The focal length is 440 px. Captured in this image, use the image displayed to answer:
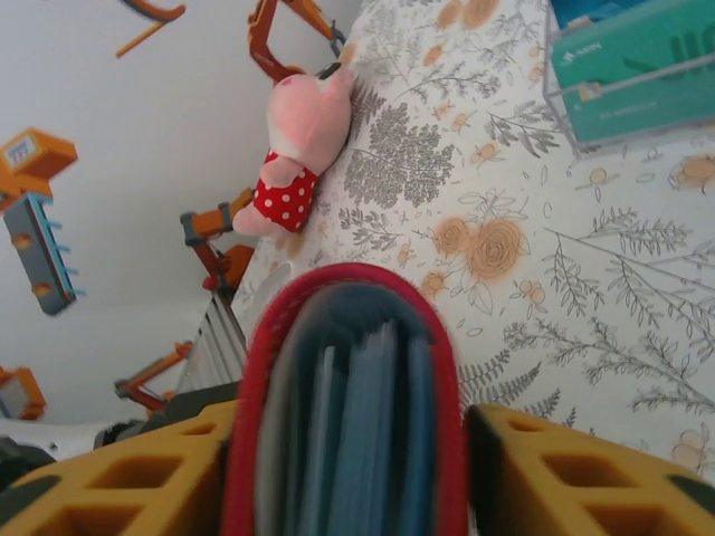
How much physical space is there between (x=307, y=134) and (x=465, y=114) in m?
0.162

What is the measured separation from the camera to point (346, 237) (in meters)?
0.447

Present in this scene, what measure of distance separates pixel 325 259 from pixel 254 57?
0.323 metres

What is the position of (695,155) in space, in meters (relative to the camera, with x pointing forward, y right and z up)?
(0.217, 0.168, 0.056)

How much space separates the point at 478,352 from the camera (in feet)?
0.951

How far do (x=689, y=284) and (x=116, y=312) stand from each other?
2.215 ft

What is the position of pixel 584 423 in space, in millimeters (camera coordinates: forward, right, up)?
(227, 118, -82)

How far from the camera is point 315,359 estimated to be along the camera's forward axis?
0.086 m

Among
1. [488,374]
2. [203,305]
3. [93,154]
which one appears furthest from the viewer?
[203,305]

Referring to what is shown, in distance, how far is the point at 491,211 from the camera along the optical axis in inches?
12.21

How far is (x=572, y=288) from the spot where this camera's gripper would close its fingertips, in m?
0.200

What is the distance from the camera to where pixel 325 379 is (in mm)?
83

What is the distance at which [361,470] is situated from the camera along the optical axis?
7.2 centimetres

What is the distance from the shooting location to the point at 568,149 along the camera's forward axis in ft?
0.898

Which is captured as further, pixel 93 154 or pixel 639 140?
pixel 93 154

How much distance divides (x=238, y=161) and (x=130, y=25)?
206mm

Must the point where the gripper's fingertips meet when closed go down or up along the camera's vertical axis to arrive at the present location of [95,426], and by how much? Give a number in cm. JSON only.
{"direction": "down", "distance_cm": 10.5}

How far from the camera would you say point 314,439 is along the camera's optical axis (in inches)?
3.09

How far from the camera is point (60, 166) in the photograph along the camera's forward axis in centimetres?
54.0

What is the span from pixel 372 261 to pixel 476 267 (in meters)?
0.119

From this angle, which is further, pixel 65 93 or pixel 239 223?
pixel 65 93

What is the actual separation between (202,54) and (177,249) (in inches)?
10.70

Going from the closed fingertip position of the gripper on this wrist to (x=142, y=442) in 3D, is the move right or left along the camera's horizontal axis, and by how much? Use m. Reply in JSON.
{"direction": "left", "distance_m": 0.037}

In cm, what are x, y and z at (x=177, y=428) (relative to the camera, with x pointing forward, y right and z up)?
(8.0, -3.3, -2.9)

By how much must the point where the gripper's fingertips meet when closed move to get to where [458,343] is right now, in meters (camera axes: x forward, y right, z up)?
(0.211, 0.068, -0.019)

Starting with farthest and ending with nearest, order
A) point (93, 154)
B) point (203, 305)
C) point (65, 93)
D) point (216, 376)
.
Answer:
point (203, 305) → point (216, 376) → point (93, 154) → point (65, 93)
